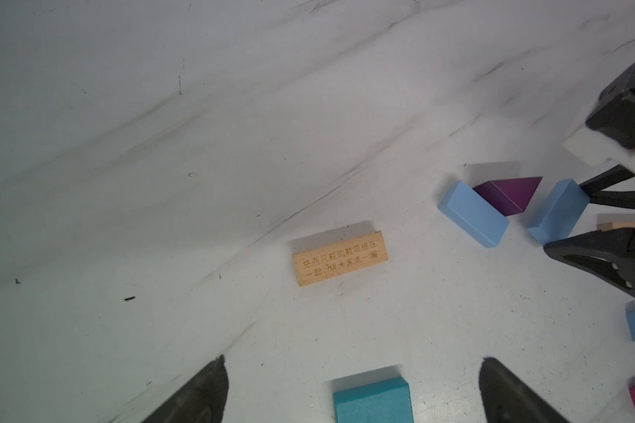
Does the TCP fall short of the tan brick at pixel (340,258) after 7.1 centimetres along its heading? Yes.
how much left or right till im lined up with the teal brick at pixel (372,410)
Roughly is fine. About 2 centimetres to the right, I think.
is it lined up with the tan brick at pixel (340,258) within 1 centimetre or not No.
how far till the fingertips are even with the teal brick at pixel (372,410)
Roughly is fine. Still 5 centimetres.
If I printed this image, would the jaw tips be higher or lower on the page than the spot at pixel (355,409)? In the image, the jaw tips appear higher than the spot at pixel (355,409).
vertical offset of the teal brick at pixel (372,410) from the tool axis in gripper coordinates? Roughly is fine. Shift 12 centimetres down.
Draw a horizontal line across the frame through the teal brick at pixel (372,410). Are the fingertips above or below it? In the frame, the fingertips are above the teal brick at pixel (372,410).
